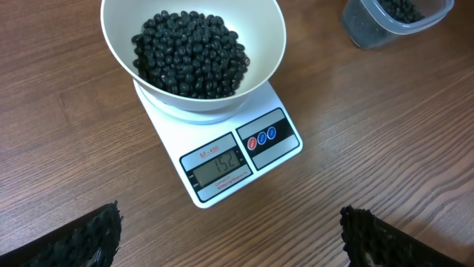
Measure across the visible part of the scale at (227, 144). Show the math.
Real size ≈ 14.8 cm
Edge pixels: (165, 147), (272, 89)
Size in pixels = sqrt((272 - 165)^2 + (147 - 89)^2) = 122 px
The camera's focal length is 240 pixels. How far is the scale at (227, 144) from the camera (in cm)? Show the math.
Depth = focal length * real size / size in pixels = 240 * 14.8 / 122 = 29.1 cm
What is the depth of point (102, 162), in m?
0.261
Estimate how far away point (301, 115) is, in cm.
33.2
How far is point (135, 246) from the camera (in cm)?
24.5
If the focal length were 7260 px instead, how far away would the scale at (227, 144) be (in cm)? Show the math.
Depth = focal length * real size / size in pixels = 7260 * 14.8 / 122 = 880.7 cm
